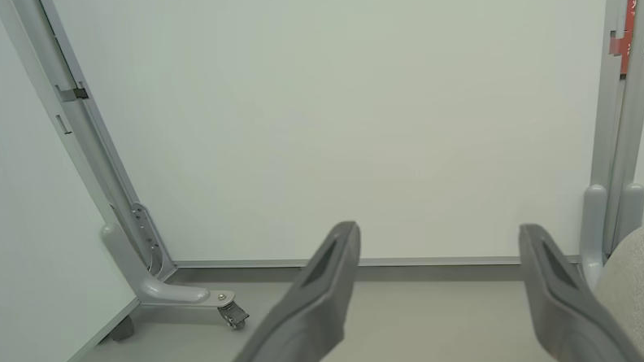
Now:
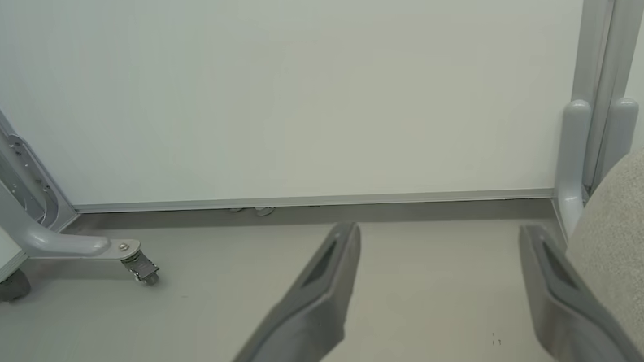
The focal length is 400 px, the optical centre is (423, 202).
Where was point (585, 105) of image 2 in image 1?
[601, 188]
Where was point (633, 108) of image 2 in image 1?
[641, 191]
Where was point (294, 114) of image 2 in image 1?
[367, 192]
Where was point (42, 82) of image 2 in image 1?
[171, 163]
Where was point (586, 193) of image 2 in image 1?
[605, 259]
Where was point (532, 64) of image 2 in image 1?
[557, 157]
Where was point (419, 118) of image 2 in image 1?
[467, 196]
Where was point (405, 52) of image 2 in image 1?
[458, 147]
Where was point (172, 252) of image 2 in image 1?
[253, 303]
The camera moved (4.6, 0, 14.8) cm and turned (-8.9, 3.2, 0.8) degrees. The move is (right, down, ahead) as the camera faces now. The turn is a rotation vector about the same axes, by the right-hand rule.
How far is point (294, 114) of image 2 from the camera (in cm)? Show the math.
Same point in image 1: (367, 192)
Lens distortion: small
Corrected for the turn = (367, 192) rotated by (8.9, -3.2, -0.8) degrees = (342, 130)
Shift in x = 342 - 294 = 48 px
Pixels from centre = 342 - 423 = -81 px
Depth = (focal length × move right - pixels from centre × move ahead) / shift = (400 × 4.6 - (-81) × 14.8) / 48 = (1840 - (-1198.8)) / 48 = 3038.8 / 48 = 63.3 cm
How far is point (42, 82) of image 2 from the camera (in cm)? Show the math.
Same point in image 1: (171, 163)
Lens distortion: too large to triangulate
Depth ≈ 61.4 cm
